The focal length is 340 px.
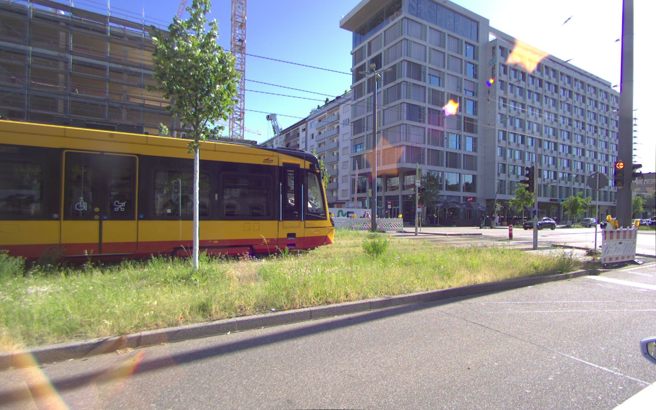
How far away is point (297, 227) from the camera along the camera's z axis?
35.0ft

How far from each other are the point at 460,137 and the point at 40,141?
57.7 meters

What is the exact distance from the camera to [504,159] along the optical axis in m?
59.9

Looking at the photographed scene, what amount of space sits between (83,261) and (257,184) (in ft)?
16.1

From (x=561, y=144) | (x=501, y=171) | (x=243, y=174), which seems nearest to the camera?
(x=243, y=174)

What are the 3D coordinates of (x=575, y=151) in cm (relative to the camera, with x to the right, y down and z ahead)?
(5331, -1161, 7312)

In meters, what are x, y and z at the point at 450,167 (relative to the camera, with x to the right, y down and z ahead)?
(19.87, -6.39, 55.65)

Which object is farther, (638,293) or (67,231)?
(67,231)

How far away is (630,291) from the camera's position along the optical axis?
6.64 metres

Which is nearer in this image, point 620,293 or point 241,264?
point 620,293

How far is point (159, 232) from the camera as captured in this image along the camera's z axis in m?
8.67

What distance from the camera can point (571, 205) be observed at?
57.6 m

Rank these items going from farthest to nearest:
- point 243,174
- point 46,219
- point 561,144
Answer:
point 561,144
point 243,174
point 46,219

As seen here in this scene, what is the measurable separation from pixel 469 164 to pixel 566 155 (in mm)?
28879

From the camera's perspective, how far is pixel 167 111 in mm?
6278

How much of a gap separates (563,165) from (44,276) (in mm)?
84430

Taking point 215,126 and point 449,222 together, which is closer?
point 215,126

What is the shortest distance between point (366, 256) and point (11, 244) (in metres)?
8.16

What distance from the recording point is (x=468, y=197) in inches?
2282

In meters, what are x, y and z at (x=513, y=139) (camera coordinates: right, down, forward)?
(33.56, -11.92, 61.89)

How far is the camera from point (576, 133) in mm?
74612

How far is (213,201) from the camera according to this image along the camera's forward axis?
9504mm

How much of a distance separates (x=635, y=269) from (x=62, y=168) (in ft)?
47.9
